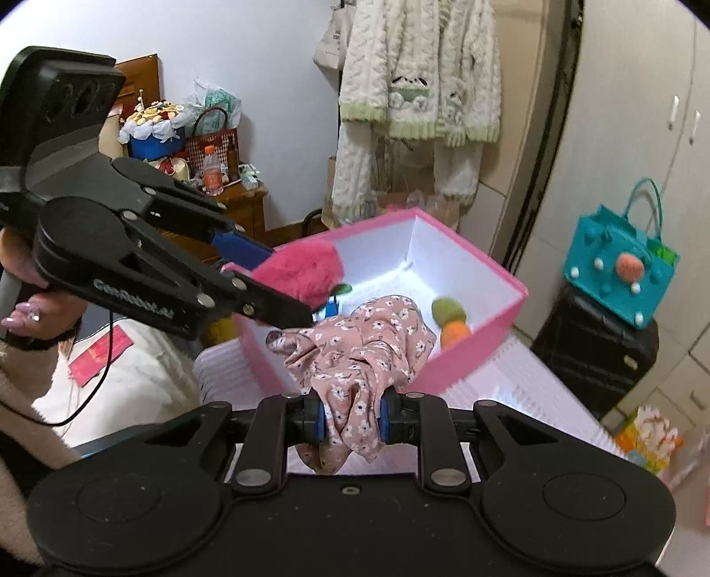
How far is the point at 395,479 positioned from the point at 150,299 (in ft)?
0.334

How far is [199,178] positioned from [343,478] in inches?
46.08

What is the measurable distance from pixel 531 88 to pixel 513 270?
656mm

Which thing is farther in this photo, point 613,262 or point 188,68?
point 188,68

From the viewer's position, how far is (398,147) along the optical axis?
1.302 m

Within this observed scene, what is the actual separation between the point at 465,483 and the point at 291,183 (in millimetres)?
1569

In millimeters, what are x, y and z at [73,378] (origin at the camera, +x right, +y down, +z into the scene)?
(-625, 162, 542)

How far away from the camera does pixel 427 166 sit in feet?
4.185

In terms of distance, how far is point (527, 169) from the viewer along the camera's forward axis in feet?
3.302

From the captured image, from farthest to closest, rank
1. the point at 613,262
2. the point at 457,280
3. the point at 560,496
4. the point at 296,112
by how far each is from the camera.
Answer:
the point at 296,112 > the point at 613,262 > the point at 457,280 > the point at 560,496

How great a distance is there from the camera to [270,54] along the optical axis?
3.305 feet

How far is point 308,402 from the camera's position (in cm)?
11.1

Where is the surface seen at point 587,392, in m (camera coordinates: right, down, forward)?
(0.688, 0.247, 0.754)

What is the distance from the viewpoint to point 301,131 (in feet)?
4.318

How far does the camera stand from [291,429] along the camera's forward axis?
101 millimetres

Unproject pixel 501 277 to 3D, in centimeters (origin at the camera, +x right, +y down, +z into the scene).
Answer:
(17.7, -3.4, 35.7)

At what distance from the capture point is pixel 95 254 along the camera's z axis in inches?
3.61

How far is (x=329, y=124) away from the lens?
1355 millimetres

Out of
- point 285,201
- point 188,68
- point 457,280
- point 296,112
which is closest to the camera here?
point 457,280

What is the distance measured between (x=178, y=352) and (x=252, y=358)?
592 mm

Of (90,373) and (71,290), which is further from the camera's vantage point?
(90,373)

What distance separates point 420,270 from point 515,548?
461 millimetres

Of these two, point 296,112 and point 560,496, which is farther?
point 296,112
